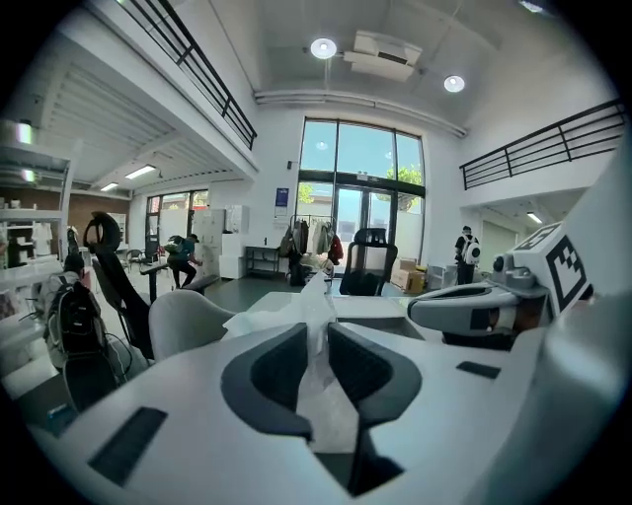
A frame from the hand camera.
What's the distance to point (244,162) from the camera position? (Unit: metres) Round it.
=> about 2.7 metres
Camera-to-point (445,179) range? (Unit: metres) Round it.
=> about 3.2 metres
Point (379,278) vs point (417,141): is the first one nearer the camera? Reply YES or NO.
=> YES
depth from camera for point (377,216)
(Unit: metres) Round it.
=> about 3.7 metres
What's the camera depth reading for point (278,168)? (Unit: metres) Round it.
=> about 3.3 metres
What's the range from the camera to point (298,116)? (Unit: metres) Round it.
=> about 3.2 metres
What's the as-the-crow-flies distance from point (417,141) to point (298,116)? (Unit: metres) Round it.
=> about 3.6 metres
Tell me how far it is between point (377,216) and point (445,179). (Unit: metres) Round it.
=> about 2.4 metres
